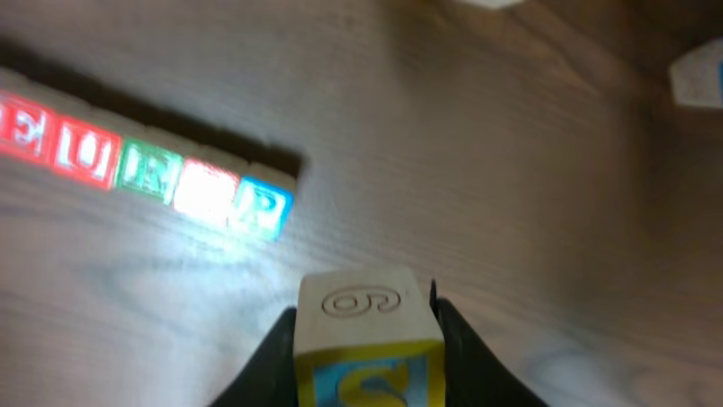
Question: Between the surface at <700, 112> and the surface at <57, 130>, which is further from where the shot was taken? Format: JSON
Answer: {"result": "surface at <700, 112>"}

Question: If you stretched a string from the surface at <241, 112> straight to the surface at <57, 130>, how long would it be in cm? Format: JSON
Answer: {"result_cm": 8.8}

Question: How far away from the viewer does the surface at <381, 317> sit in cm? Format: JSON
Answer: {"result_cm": 7.9}

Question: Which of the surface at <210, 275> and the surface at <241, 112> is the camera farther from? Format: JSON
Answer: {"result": "surface at <210, 275>"}

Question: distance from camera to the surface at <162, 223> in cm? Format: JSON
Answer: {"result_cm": 23.2}

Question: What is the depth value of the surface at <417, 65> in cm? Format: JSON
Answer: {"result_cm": 21.3}

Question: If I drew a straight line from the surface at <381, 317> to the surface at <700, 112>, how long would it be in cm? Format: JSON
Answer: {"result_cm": 29.0}

